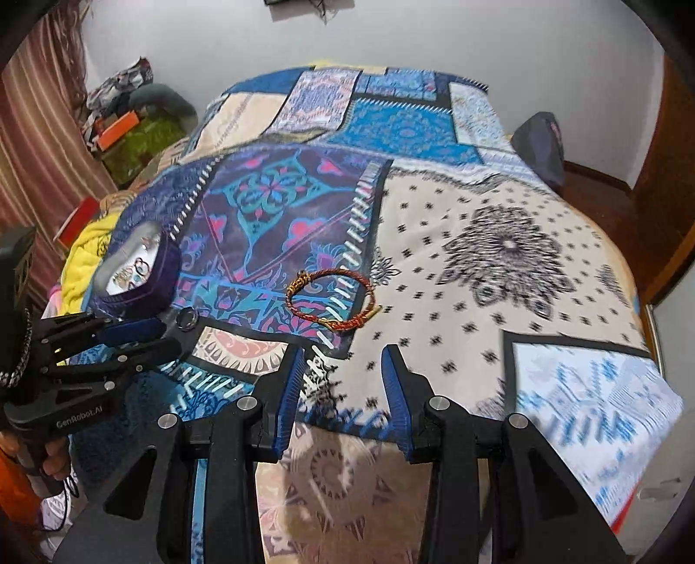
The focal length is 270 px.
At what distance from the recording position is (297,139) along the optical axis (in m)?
0.36

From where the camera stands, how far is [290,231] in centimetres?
21.8

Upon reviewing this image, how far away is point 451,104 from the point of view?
0.46m

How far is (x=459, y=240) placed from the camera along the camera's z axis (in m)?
0.18

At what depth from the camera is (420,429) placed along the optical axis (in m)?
0.07

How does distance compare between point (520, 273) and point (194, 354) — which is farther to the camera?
point (194, 354)

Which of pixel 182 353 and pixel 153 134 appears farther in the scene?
pixel 153 134

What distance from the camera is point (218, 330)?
18.4 cm

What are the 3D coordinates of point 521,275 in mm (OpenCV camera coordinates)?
(106, -7, 129)

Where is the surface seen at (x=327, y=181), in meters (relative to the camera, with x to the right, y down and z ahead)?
(-0.011, -0.098, 0.235)

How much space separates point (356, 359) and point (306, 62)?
1475mm

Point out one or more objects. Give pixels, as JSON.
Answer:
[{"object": "bracelet", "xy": [332, 300]}]

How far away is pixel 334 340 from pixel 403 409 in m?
0.10

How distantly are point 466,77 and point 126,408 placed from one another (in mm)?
1577

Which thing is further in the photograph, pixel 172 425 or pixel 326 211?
pixel 326 211

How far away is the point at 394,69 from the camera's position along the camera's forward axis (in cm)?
54.7

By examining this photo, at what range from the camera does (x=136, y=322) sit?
0.16m

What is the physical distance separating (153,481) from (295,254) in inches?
7.42
